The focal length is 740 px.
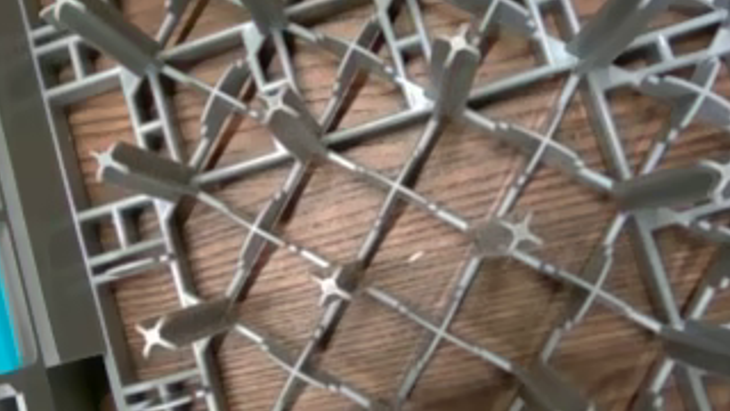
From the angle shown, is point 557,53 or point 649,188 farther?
point 557,53

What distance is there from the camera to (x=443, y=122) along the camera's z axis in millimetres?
290

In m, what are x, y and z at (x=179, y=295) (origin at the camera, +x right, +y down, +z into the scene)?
(-0.075, 0.036, 0.291)

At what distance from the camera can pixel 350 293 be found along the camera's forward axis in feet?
0.94

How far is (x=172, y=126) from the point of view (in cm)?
28.8

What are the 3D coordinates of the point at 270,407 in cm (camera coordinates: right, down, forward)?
(-3.7, 7.8, 28.3)

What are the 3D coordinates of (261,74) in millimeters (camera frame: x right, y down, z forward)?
(-41, -51, 287)

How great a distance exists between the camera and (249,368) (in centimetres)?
28.9

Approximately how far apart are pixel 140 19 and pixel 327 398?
173 millimetres

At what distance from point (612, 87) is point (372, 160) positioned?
0.09 meters

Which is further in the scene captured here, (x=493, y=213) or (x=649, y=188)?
(x=493, y=213)

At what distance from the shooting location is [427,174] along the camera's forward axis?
29.0 cm

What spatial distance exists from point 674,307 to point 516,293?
0.05m

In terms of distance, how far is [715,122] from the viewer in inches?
10.91

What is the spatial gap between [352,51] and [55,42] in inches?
4.82

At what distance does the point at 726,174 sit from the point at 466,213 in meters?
0.11

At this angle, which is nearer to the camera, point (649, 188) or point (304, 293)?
point (649, 188)

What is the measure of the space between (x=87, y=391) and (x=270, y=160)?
111 millimetres

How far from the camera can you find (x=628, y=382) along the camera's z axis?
0.28 m

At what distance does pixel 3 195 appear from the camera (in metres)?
0.24

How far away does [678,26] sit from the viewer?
27.9 cm
